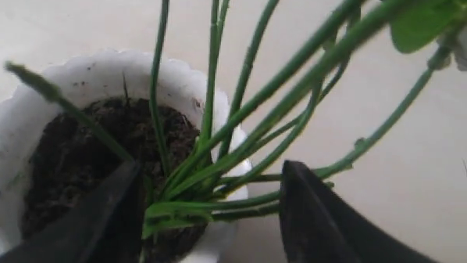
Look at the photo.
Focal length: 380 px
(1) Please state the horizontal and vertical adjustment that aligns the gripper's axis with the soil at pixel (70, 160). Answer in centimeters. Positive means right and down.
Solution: -8, 4
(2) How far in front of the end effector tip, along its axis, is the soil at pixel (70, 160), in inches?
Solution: 3
